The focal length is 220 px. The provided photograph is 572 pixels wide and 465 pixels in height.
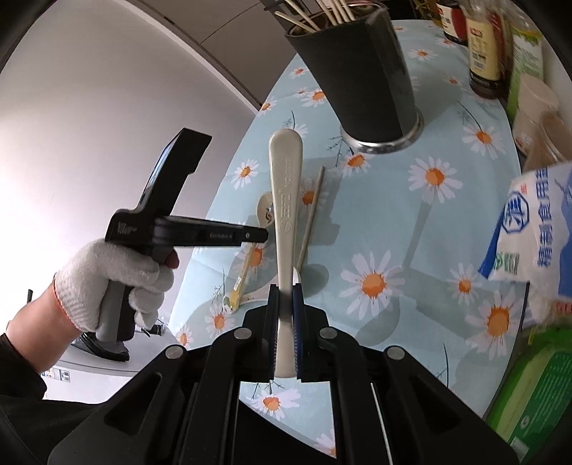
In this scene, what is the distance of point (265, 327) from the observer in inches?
3.30

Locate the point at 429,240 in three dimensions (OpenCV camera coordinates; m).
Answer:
(0.139, 0.003, 0.175)

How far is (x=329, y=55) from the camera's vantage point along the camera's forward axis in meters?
0.138

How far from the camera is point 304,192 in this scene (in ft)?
0.913

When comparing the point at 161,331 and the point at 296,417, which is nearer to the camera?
the point at 296,417

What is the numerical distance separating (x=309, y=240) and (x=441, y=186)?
0.530 ft

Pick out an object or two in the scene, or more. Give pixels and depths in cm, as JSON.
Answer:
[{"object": "black utensil holder", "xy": [365, 78], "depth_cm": 15.1}, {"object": "plain beige spoon", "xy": [286, 185], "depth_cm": 10.4}]

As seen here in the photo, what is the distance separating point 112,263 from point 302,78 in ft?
1.588

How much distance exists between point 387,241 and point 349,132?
14.8cm

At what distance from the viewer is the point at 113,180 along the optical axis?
96.9 centimetres

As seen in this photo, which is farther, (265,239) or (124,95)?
(124,95)

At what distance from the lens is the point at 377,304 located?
18.5 cm

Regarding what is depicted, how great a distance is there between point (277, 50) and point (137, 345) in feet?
6.637

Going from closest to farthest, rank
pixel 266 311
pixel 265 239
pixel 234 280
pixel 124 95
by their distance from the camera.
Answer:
pixel 266 311
pixel 265 239
pixel 234 280
pixel 124 95

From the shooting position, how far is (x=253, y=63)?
1143 mm

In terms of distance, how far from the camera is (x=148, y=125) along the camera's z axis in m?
1.054

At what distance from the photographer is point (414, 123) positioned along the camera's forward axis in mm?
206

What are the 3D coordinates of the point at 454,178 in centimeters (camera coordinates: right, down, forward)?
(18.0, -6.2, 17.4)
